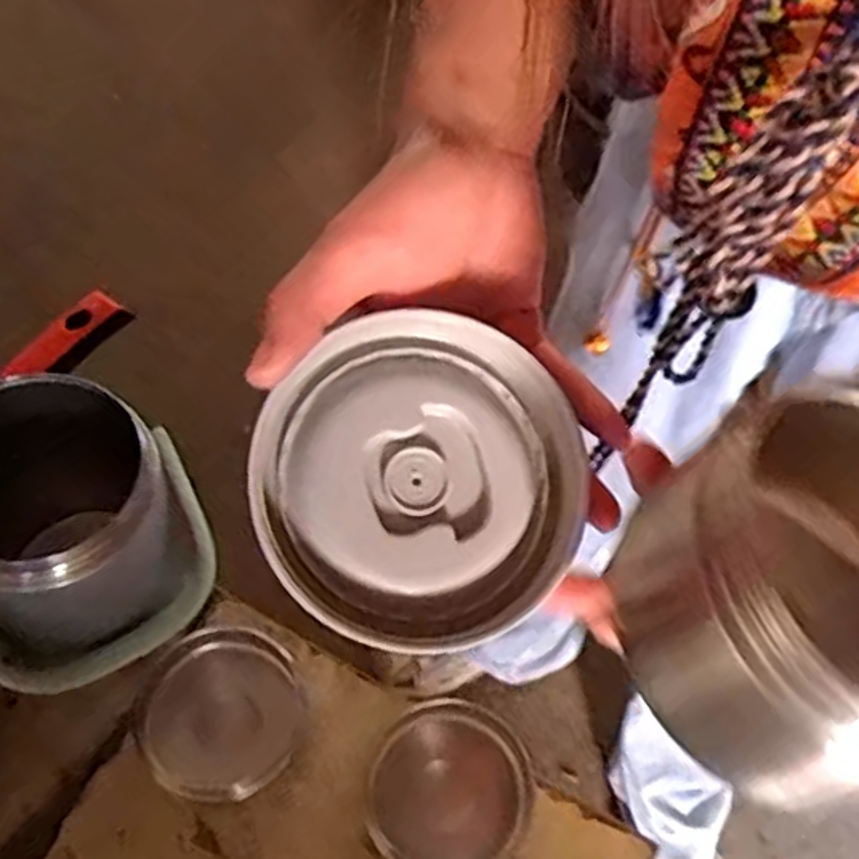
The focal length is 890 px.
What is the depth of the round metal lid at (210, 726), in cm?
59.8
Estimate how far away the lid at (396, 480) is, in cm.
29.4
